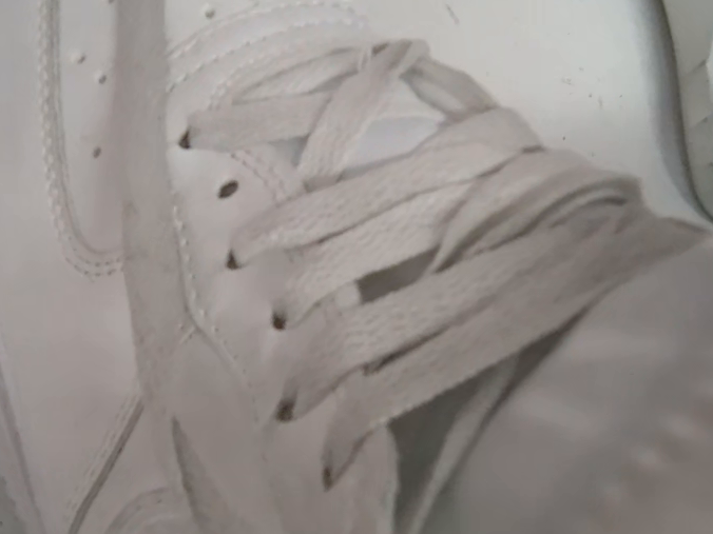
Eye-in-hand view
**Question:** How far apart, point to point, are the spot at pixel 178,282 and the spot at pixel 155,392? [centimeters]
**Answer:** 1.7 cm

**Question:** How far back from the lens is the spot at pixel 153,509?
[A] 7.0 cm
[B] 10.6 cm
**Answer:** B

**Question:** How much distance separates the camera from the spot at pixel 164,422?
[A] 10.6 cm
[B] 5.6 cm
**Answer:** A

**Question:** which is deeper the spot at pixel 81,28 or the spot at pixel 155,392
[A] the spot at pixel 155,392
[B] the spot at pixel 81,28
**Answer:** B

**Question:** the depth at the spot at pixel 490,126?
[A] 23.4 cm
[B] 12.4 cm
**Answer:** B

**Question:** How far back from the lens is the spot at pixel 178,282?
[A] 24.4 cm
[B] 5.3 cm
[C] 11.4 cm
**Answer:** C

